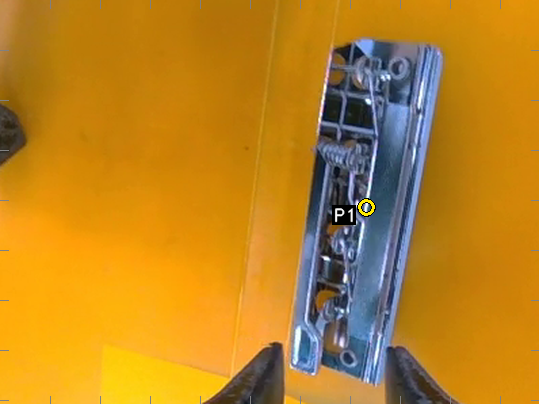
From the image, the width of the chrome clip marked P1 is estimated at 3.1 centimetres.
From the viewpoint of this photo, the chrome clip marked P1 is 16.9 centimetres away.
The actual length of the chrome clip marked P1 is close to 9.7 centimetres.
